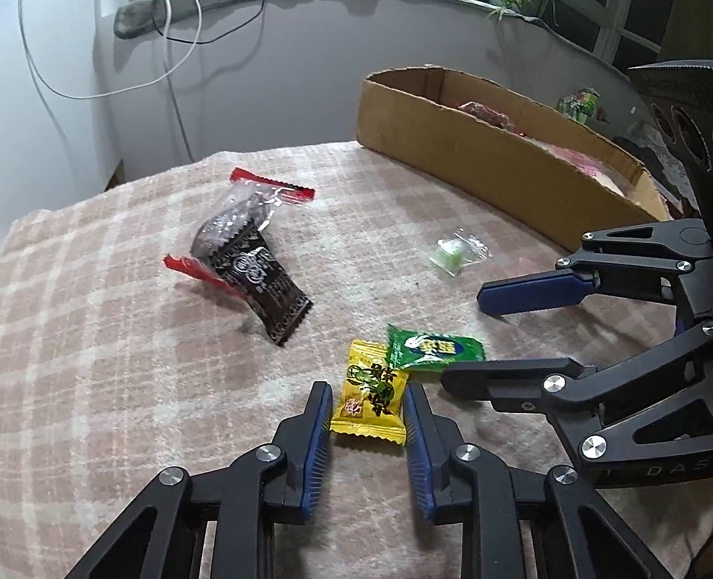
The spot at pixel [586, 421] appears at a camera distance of 7.0 centimetres.
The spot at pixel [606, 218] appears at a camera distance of 16.2 centimetres.
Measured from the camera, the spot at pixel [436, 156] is 22.4 centimetres away.
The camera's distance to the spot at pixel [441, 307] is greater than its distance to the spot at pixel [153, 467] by 6.5 centimetres.
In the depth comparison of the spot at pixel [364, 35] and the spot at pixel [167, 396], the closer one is the spot at pixel [167, 396].
